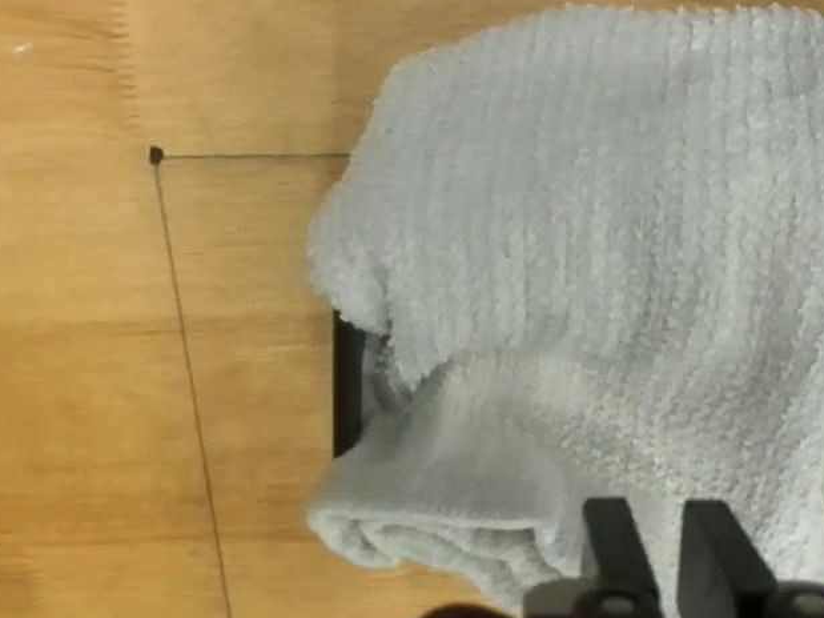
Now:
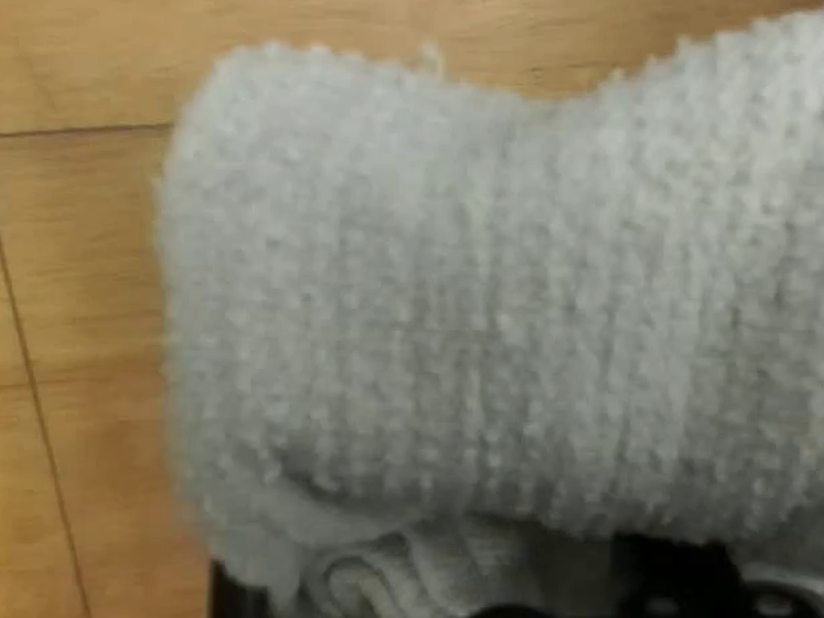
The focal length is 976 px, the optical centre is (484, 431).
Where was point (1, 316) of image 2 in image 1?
[165, 282]
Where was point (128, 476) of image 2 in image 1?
[244, 400]
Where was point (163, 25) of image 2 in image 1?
[288, 86]
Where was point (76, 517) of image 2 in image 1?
[206, 426]
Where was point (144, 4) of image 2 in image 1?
[276, 71]
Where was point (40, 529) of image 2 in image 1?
[181, 432]
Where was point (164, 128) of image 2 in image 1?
[285, 158]
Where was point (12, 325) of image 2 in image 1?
[172, 289]
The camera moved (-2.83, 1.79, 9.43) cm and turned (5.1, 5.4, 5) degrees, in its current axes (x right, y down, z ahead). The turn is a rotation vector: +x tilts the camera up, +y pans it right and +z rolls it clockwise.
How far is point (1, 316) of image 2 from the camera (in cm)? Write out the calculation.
Same point in image 1: (165, 282)
Lens distortion: small
With the camera's turn undone = (165, 282) rotated by (-5.1, -5.4, -5) degrees = (54, 399)
Disparity in y = 399 - 316 = 83 px
Pixels from centre = 399 - 431 = -32 px
Depth = (focal length × move down - pixels from centre × move ahead) / disparity = (976 × 1.79 - (-32) × 9.43) / 83 = (1747.04 - (-301.76)) / 83 = 2048.8 / 83 = 24.7 cm
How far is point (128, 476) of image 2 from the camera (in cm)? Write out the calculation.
Same point in image 1: (244, 400)
Lens distortion: small
With the camera's turn undone = (244, 400) rotated by (-5.1, -5.4, -5) degrees = (145, 513)
Disparity in y = 513 - 476 = 37 px
Pixels from centre = 513 - 431 = 82 px
Depth = (focal length × move down - pixels from centre × move ahead) / disparity = (976 × 1.79 - 82 × 9.43) / 37 = (1747.04 - 773.26) / 37 = 973.78 / 37 = 26.3 cm
